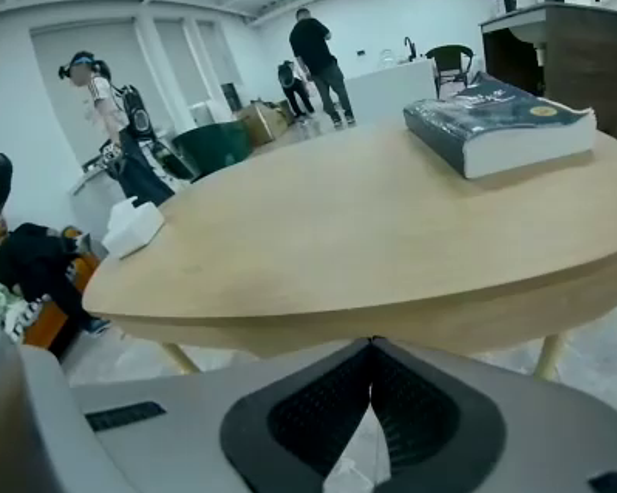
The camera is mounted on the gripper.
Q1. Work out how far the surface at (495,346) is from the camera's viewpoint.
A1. 124 mm

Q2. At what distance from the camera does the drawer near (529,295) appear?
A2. 97 mm

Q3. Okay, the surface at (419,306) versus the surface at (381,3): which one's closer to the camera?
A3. the surface at (419,306)

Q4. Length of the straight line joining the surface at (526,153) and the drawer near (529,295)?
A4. 152 mm

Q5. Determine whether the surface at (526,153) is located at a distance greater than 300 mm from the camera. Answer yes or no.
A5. no

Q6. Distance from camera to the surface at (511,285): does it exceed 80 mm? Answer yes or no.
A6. yes

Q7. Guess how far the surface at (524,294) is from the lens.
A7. 98 mm

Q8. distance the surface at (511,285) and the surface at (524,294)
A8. 14 mm

